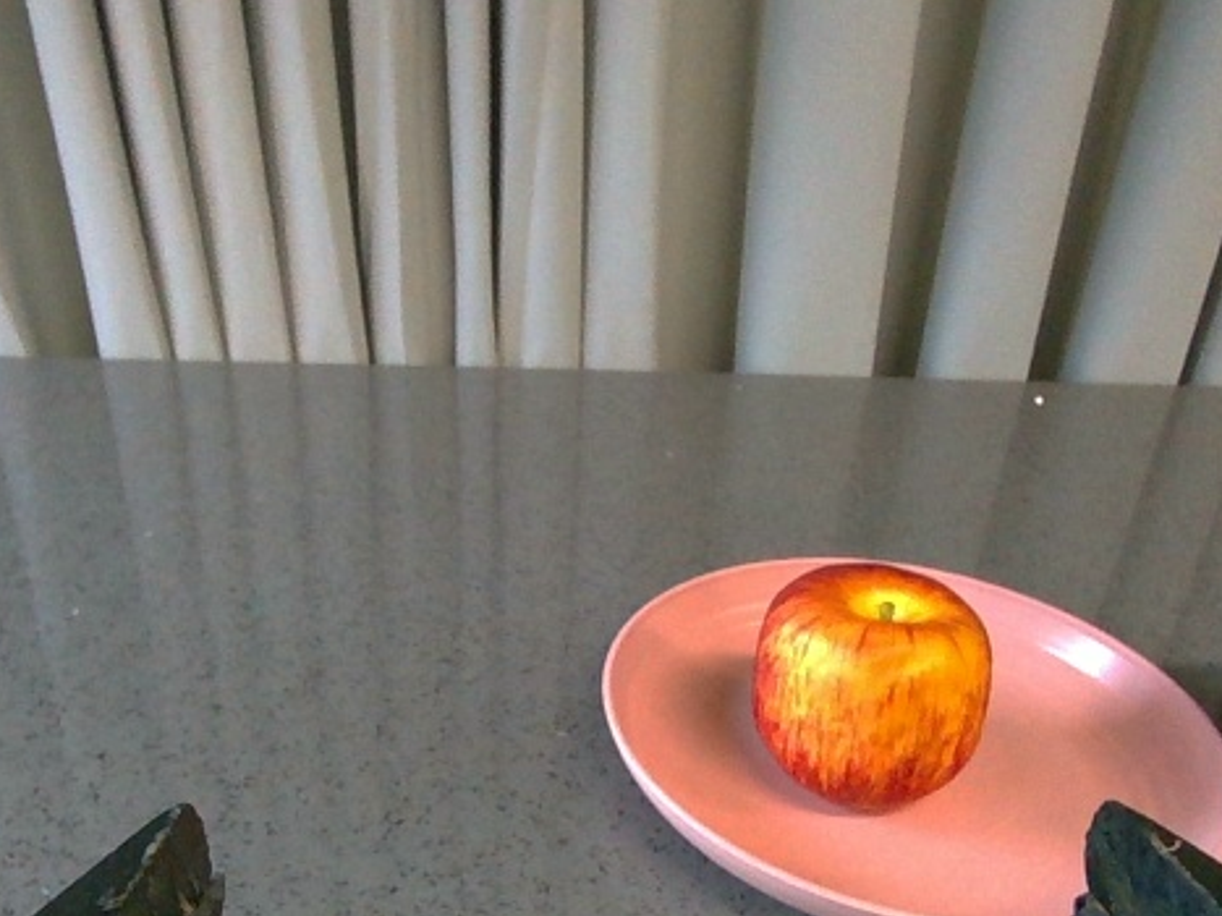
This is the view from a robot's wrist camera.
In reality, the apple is seven centimetres wide.
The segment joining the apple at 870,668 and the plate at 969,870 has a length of seven centimetres.
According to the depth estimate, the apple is twenty-nine centimetres from the camera.
